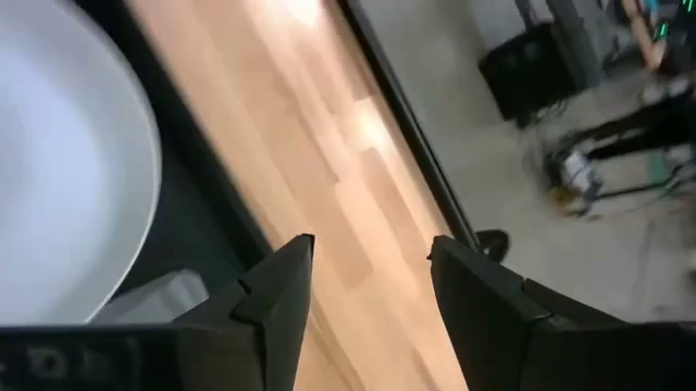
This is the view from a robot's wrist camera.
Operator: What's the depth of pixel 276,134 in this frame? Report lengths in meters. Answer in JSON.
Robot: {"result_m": 0.330}
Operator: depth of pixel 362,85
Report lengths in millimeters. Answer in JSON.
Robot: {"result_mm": 420}
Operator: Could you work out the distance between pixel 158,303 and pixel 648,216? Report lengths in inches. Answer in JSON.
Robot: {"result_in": 211.2}
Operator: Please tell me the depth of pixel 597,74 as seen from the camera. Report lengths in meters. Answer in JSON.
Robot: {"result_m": 2.207}
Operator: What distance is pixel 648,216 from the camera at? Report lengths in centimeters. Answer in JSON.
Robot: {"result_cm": 413.0}
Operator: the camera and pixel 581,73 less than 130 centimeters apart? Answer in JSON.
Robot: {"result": false}
